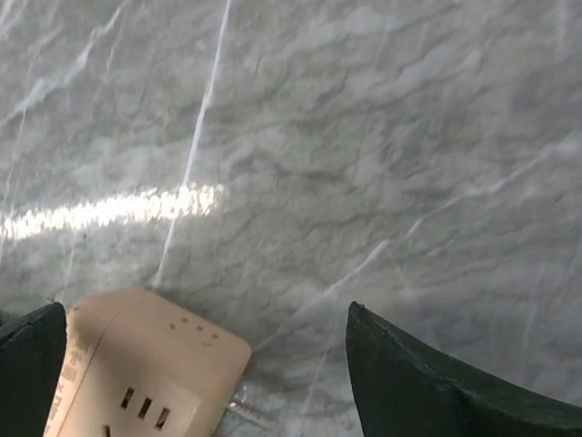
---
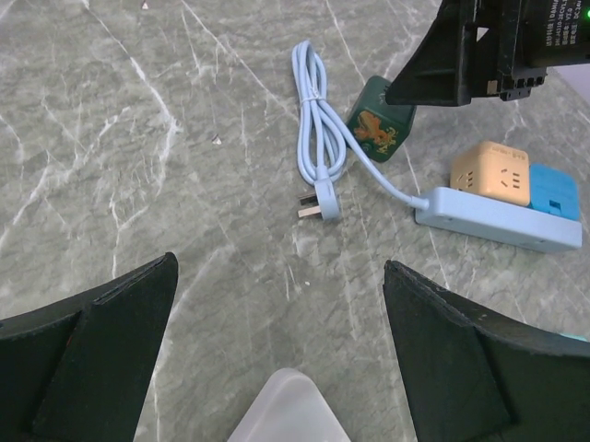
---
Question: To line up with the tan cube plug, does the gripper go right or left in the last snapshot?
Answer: Right

